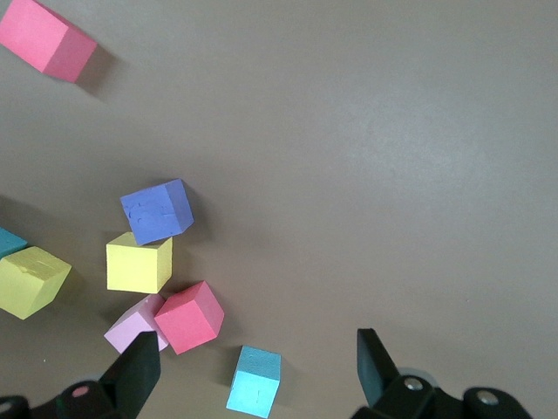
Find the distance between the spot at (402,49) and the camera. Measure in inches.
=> 16.3
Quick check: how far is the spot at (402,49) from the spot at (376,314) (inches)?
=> 14.0
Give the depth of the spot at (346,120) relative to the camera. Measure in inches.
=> 17.0
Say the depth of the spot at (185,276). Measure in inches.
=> 18.8
